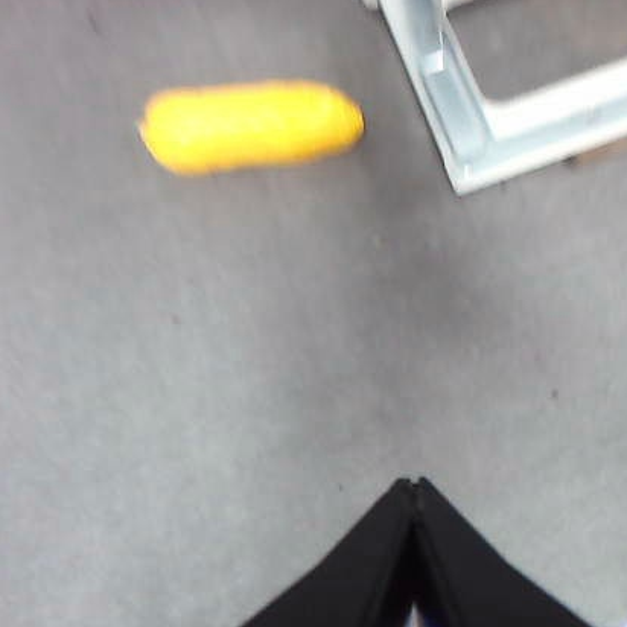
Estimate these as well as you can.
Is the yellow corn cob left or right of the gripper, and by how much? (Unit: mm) 129 to the left
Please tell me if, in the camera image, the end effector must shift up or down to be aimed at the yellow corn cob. up
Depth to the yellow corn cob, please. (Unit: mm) 417
